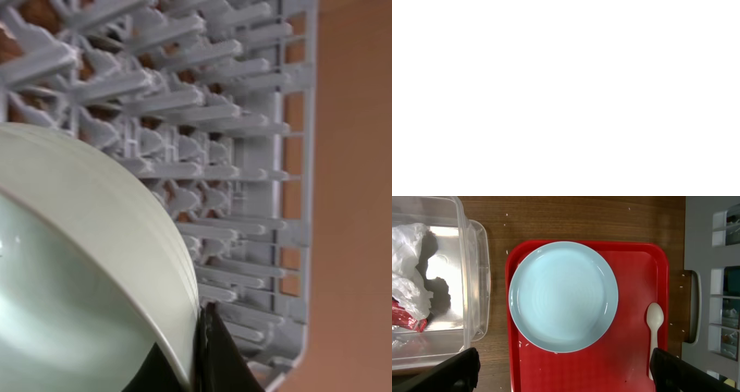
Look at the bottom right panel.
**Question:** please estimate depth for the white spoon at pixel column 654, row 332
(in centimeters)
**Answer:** 34.9 centimeters from the camera.

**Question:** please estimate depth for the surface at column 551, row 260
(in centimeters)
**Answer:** 30.2 centimeters from the camera.

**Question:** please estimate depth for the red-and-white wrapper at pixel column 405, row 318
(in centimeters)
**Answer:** 24.9 centimeters from the camera.

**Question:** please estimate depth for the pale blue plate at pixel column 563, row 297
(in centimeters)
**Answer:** 31.2 centimeters from the camera.

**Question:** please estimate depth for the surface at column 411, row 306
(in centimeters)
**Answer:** 23.0 centimeters from the camera.

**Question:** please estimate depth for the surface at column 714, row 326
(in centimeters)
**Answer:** 31.3 centimeters from the camera.

